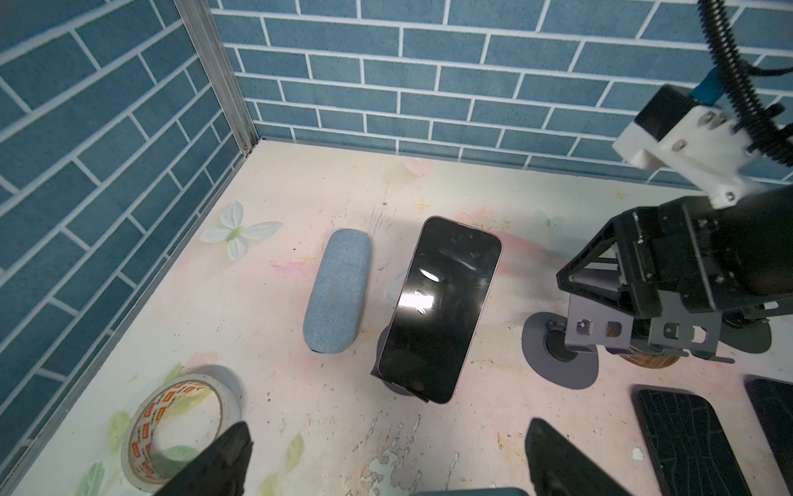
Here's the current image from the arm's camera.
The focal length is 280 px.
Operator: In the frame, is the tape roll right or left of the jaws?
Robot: left
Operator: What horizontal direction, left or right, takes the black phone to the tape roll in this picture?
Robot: left
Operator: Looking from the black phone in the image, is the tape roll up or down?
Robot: down
